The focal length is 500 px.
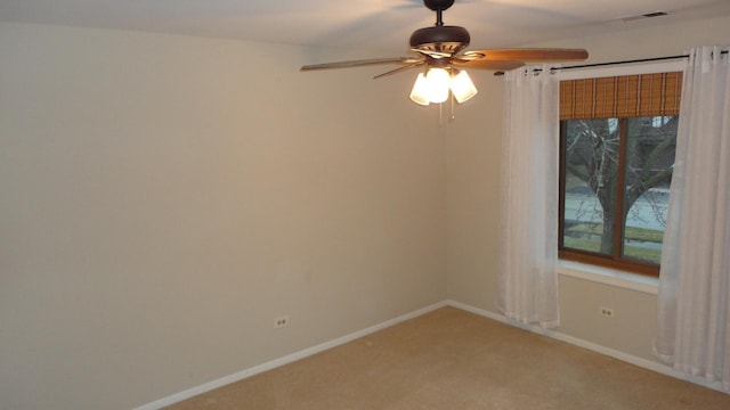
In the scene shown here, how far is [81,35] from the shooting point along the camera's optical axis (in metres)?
2.77

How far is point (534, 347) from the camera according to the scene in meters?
4.03

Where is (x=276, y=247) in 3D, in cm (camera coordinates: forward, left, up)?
(370, 65, -32)

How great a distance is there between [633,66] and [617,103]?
269 mm

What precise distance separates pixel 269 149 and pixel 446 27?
194 cm

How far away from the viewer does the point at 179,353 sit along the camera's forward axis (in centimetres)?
331

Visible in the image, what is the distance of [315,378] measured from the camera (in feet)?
11.8

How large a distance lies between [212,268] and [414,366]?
1.65m

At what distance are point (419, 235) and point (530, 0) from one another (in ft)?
8.70

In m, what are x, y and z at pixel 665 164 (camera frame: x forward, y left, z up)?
(3.62, -2.17, 0.29)

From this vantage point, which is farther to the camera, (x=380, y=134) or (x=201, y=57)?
(x=380, y=134)

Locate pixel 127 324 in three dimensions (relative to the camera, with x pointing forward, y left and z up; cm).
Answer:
(308, 146, -73)

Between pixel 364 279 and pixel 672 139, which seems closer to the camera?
pixel 672 139

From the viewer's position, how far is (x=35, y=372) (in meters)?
2.81

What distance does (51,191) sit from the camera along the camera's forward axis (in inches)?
109

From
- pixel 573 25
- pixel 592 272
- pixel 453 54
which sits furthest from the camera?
pixel 592 272

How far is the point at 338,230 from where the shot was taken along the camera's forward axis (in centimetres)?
405

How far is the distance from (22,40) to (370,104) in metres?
2.39

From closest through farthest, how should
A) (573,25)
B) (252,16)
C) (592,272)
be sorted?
(252,16)
(573,25)
(592,272)

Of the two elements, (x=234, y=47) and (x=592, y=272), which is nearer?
(x=234, y=47)

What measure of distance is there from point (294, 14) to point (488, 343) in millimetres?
2978

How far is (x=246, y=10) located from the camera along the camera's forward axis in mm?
2430

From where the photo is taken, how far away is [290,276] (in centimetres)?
380
